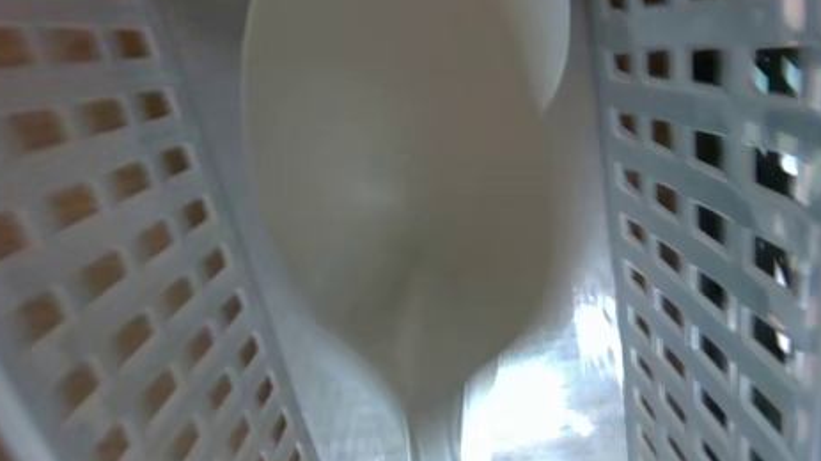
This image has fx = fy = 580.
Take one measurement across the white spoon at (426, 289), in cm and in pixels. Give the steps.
True size: about 6.8 cm
Endpoints: (314, 311), (548, 267)
Apparent size = sqrt((548 - 314)^2 + (311 - 267)^2) = 238 px
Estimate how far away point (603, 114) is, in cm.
14.3
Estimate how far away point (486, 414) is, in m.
0.18
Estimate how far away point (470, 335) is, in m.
0.17
